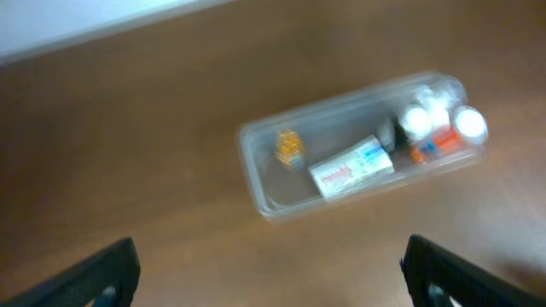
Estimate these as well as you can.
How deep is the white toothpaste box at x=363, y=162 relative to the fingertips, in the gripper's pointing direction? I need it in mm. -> 324
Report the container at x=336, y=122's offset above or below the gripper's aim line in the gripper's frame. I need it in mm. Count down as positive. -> 74
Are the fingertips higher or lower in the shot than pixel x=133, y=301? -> higher
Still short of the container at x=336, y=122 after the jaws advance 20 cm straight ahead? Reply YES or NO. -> YES
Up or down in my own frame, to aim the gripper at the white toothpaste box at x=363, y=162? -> down
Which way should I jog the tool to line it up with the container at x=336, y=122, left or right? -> right
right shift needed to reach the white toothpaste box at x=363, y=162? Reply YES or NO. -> YES
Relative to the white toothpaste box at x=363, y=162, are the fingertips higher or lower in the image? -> lower
